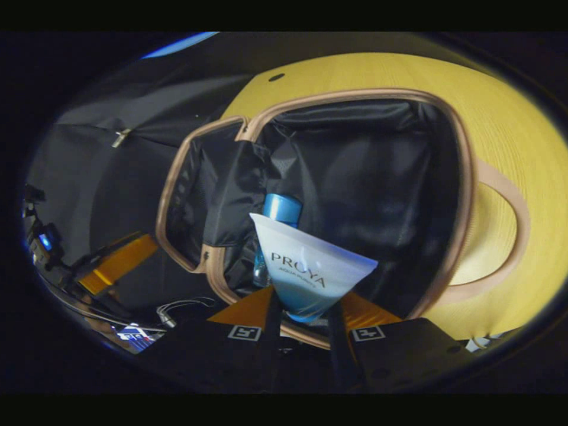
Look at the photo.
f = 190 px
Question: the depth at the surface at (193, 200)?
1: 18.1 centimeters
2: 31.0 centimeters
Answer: 2

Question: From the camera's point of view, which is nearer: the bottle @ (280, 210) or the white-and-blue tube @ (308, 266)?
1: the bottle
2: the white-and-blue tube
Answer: 2

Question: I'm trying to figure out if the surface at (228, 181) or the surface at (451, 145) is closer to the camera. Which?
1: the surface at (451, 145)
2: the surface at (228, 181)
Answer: 1

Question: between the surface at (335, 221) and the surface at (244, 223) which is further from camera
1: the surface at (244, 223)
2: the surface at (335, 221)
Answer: 1

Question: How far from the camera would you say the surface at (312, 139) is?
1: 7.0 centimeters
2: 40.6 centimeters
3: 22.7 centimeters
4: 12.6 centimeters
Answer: 3

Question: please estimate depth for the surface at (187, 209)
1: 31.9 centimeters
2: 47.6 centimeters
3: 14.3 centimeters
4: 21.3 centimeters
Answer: 1

